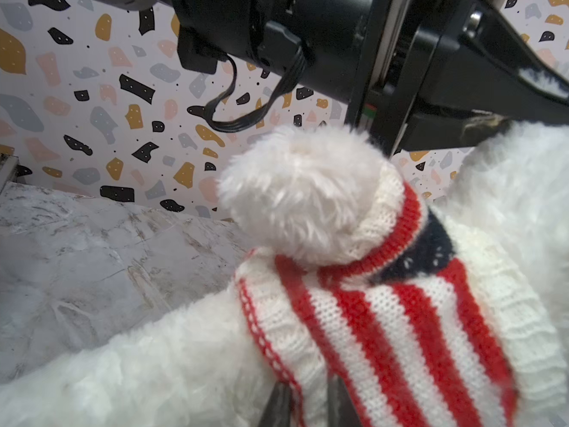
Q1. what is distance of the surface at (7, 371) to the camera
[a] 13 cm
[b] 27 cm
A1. b

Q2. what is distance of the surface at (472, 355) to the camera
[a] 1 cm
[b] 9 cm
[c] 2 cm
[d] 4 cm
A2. b

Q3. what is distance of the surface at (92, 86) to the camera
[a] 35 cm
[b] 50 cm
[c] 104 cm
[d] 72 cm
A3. b

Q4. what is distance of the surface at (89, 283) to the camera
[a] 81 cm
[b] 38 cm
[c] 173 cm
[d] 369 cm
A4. b

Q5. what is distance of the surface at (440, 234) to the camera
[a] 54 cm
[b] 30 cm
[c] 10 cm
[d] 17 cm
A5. c

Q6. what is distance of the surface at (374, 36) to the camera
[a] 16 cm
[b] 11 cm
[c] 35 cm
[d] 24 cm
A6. b

